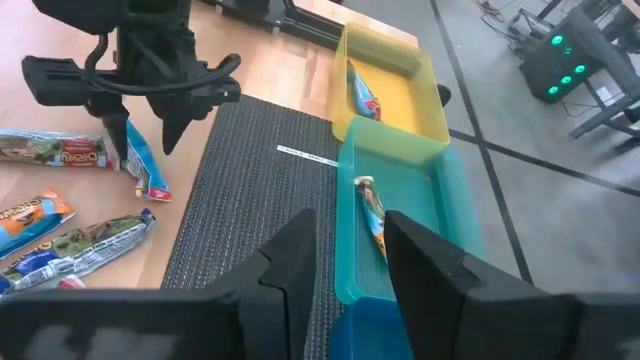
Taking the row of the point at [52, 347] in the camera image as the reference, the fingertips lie above it.
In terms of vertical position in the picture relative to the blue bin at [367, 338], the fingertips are further up.
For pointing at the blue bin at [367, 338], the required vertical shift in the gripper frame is down.
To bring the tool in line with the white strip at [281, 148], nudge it left.
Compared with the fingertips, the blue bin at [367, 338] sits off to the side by 4.3cm right.
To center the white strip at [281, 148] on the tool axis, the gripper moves 6.7cm left and 6.8cm down.
